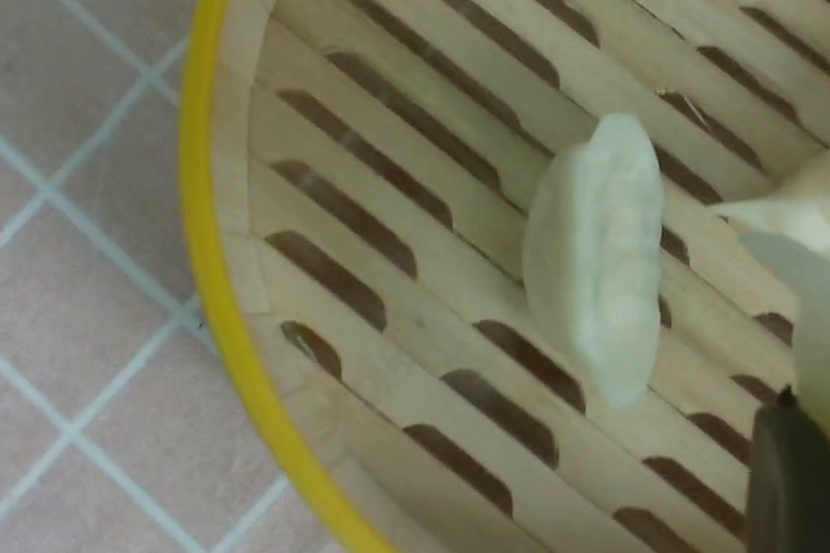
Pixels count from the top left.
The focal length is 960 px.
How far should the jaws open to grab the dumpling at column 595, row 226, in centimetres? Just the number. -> 3.1
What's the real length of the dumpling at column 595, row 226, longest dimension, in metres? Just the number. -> 0.055
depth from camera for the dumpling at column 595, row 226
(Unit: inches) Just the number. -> 8.0
